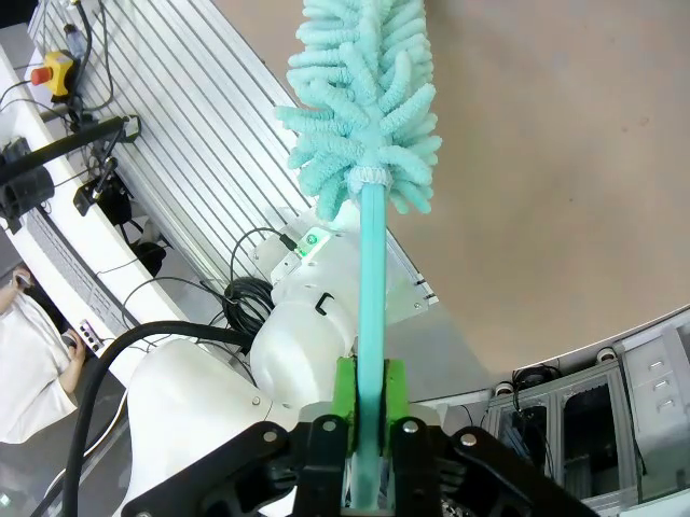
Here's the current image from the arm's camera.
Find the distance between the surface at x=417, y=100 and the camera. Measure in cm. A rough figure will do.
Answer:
13
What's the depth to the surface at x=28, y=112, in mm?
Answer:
604
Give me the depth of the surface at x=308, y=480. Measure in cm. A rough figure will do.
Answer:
8
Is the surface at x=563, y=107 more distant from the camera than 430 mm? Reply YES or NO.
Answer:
NO
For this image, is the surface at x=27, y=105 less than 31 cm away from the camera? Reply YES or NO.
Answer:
NO
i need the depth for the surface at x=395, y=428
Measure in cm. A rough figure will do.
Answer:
10
